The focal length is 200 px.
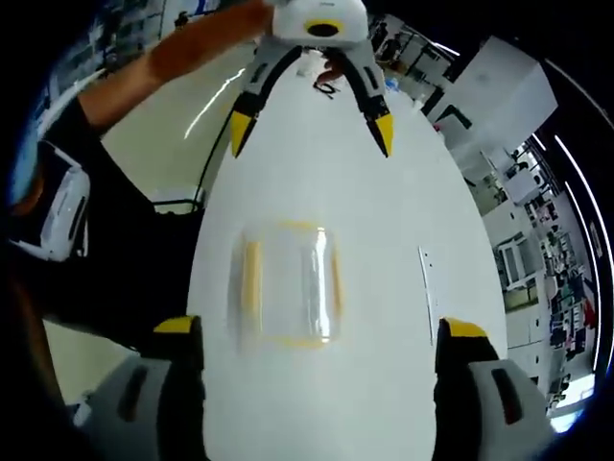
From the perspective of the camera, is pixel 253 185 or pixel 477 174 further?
pixel 477 174

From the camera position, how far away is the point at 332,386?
1.012ft

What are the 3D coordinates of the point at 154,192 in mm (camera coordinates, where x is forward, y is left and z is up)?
(528, 565, 141)

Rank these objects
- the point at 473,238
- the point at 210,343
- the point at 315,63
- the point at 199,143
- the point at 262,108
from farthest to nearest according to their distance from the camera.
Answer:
the point at 199,143, the point at 315,63, the point at 473,238, the point at 210,343, the point at 262,108

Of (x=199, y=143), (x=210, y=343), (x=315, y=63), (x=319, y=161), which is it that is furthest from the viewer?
(x=199, y=143)

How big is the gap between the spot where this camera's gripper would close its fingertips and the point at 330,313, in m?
0.272

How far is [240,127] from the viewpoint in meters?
0.162

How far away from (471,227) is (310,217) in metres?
0.760

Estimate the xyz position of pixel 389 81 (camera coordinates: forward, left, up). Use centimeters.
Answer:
(122.3, -59.0, 123.3)

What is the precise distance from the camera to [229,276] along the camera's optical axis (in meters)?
0.349

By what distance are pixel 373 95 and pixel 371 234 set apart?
1.245ft

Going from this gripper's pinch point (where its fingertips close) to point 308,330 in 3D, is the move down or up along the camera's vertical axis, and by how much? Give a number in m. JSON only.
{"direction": "down", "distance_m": 0.128}

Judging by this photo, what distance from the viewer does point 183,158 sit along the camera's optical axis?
48.58 inches

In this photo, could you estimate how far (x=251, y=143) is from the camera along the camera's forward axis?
0.514 metres

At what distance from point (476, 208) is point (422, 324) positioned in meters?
0.795

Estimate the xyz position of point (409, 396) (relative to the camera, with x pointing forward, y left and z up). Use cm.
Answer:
(33.0, -22.1, -39.2)

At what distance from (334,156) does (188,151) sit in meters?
1.340

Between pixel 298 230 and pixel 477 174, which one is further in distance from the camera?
pixel 477 174

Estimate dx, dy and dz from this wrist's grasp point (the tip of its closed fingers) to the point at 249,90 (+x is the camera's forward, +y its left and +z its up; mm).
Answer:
(16, 73, 185)

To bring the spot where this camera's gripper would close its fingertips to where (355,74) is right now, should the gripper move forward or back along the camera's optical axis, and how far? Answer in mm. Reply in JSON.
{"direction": "forward", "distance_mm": 20}

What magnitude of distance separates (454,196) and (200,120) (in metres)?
2.065

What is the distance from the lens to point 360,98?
6.50 inches

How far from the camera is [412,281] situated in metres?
0.477

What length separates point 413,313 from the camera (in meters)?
0.437

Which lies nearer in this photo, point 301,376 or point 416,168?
point 301,376

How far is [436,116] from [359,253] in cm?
332.6

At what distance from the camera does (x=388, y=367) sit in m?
0.356
